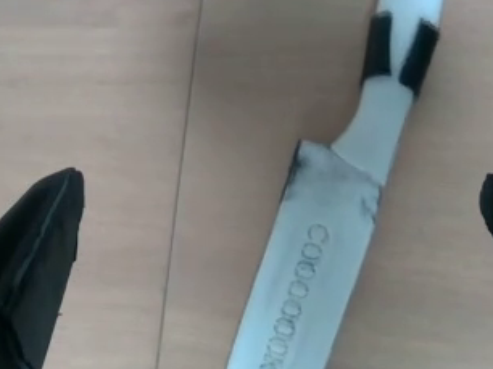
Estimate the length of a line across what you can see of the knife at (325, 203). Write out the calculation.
Physical span ~ 4.1 cm
Endpoints: (285, 190), (375, 221)
Span in pixels = sqrt((375 - 285)**2 + (221 - 190)**2) = 95 px
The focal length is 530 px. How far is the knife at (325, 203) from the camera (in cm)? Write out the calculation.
Depth = focal length * physical span / span in pixels = 530 * 4.1 / 95 = 22.9 cm
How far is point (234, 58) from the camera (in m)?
0.252
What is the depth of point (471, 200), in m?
0.218
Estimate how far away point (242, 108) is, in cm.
24.6
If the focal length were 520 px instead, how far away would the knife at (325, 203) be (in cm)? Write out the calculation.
Depth = focal length * physical span / span in pixels = 520 * 4.1 / 95 = 22.4 cm
